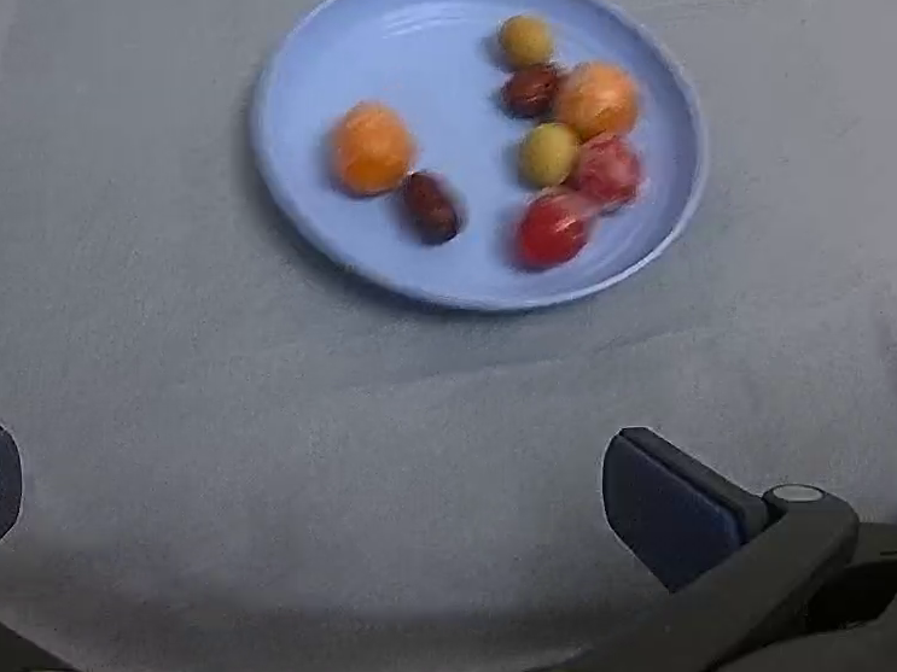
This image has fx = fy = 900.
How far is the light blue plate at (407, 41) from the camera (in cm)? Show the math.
True span ~ 19.9 cm
Opposite edges: (259, 82), (700, 192)
Apparent span = sqrt((700 - 259)**2 + (192 - 82)**2) = 455 px
Distance from the camera = focal length * true span / apparent span = 900 * 19.9 / 455 = 39.4 cm
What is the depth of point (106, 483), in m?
0.320
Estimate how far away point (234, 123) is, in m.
0.417
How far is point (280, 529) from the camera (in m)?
0.310
